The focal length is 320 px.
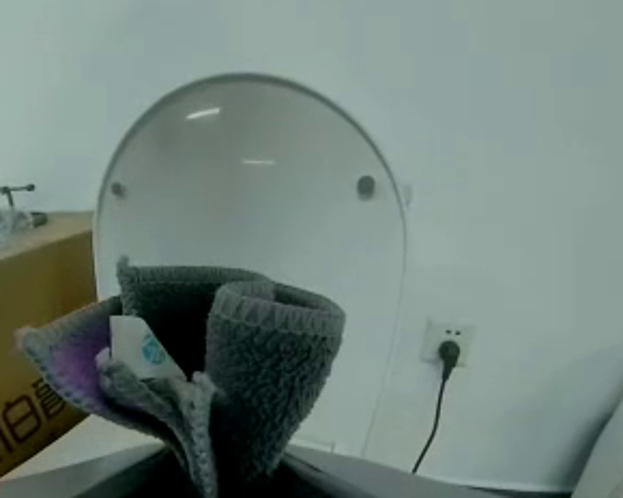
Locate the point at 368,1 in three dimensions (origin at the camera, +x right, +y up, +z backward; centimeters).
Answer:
(10.1, 36.9, -44.3)

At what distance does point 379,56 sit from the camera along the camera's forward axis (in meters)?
0.46

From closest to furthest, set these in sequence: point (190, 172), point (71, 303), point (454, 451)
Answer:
1. point (190, 172)
2. point (71, 303)
3. point (454, 451)

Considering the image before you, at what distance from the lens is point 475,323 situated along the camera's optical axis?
0.54 meters

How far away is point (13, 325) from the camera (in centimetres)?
30.1

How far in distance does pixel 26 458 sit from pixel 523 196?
834mm

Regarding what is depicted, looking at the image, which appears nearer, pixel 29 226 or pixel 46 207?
pixel 29 226

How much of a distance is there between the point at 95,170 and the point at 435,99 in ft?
2.06

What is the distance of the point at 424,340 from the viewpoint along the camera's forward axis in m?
0.55

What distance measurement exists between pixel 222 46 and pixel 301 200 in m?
0.37

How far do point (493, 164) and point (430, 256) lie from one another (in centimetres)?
16.7

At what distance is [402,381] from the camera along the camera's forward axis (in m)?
0.57

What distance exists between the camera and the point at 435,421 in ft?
1.86

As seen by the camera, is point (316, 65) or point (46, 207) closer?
point (316, 65)

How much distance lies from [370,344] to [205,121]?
0.27 metres

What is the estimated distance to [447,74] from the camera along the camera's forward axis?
45.5 centimetres

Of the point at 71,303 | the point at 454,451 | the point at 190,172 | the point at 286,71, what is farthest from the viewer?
the point at 454,451

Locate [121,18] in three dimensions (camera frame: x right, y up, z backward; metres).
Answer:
(-0.330, 0.458, -0.489)

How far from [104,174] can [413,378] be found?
0.59 m

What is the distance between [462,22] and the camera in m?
0.43

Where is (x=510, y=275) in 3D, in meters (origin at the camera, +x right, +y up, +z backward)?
(0.321, -0.036, -0.508)

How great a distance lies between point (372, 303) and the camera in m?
0.30

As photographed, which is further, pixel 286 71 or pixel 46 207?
pixel 46 207
